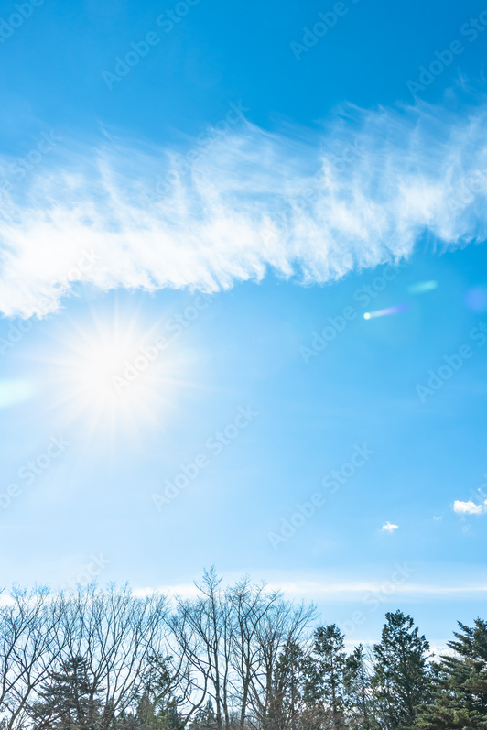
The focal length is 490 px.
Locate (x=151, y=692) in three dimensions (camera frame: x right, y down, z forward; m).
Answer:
(-6.91, 24.89, 37.58)

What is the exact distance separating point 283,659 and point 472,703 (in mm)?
13653

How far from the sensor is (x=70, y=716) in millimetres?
34474

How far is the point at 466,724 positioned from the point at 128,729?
23322 millimetres

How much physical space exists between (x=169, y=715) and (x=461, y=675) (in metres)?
21.4

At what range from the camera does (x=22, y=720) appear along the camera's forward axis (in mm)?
32347

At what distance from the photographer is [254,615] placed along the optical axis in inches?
1494

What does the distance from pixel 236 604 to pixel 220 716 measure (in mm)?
7425

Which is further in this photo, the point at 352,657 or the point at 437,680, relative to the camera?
the point at 352,657

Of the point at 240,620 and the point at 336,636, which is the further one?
the point at 336,636

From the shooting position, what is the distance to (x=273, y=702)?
36.7m

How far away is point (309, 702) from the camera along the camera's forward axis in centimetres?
4415

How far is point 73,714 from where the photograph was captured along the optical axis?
119 ft

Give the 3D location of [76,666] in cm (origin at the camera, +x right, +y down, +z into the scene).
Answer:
(-1185, 2161, 3540)

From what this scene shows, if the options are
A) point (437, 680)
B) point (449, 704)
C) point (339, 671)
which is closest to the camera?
point (449, 704)

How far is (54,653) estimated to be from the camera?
34.1 metres

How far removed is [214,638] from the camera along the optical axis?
1472 inches

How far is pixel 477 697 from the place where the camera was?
33465mm

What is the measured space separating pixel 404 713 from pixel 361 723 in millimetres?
4356

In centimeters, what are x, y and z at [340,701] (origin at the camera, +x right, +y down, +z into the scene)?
(960, 3342, 4925)

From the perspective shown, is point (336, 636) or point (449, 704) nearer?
point (449, 704)

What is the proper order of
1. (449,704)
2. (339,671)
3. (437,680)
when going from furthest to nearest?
(339,671)
(437,680)
(449,704)

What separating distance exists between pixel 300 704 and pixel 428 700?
44.0 ft
